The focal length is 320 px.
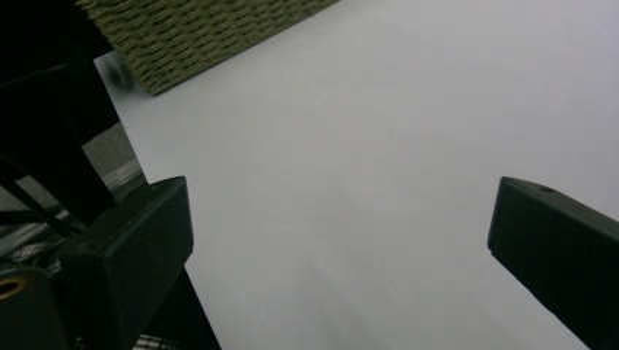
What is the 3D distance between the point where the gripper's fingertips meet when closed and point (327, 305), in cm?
12.5

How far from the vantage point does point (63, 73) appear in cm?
34.4

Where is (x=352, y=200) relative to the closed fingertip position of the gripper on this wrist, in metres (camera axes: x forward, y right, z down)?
(0.140, 0.026, 0.011)

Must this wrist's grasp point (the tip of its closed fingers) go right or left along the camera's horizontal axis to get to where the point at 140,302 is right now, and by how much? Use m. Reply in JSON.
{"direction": "left", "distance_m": 0.044}

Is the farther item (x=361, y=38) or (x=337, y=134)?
(x=361, y=38)

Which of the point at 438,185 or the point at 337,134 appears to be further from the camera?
the point at 337,134

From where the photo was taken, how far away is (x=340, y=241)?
0.235 metres

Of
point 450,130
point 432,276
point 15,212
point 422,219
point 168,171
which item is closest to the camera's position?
point 432,276

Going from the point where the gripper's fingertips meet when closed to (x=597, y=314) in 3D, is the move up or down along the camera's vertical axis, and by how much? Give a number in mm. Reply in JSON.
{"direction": "down", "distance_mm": 21}

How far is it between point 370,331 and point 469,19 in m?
0.354

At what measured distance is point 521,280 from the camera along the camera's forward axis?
0.087 m

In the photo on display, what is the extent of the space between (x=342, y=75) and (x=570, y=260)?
30.2 cm

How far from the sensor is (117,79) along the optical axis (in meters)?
0.423

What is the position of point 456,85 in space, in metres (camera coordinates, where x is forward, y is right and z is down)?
(0.304, 0.143, -0.088)

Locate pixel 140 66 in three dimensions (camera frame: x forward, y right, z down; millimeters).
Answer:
(356, -189, -124)

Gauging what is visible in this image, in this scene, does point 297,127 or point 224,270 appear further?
point 297,127

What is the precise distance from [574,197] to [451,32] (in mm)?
222

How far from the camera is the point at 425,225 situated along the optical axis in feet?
0.751

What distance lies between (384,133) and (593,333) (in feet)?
0.753

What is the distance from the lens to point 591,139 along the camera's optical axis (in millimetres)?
244

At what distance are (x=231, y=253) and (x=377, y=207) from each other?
0.388ft

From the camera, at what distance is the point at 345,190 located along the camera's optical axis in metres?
0.260

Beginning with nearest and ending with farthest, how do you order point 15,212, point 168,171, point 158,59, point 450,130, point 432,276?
point 432,276 < point 450,130 < point 168,171 < point 158,59 < point 15,212

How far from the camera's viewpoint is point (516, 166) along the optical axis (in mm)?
242

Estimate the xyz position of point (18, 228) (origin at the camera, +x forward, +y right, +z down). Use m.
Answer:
(1.125, -1.036, 0.187)

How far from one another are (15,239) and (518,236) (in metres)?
1.500

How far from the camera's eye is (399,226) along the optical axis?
0.763ft
